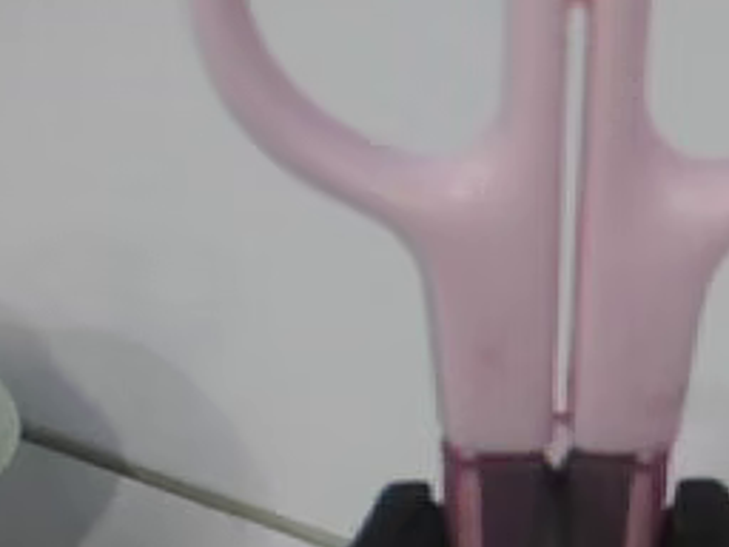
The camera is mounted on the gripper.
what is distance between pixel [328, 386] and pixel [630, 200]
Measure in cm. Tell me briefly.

Roughly 30.6 centimeters in a straight line.

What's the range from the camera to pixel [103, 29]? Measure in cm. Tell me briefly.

Its depth is about 56.9 centimeters.

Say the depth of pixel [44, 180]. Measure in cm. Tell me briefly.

Estimated at 49.7 centimeters.

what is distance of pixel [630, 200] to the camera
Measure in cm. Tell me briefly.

9.7 centimeters.

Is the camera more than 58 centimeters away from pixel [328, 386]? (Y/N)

N.

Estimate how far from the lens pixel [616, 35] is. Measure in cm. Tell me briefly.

It's 9.2 centimeters away.

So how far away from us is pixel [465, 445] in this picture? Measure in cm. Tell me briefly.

10.5 centimeters or so.

